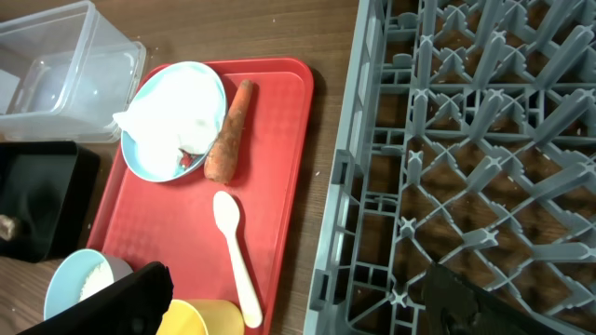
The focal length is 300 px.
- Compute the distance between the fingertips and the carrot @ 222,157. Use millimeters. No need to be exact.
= 289
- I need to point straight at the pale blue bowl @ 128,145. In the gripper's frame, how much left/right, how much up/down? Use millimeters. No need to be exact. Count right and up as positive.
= -252, -87
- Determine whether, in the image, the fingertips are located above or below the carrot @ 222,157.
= below
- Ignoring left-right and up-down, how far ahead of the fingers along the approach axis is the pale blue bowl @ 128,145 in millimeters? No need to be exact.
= 351
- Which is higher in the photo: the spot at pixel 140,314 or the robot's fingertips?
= the robot's fingertips
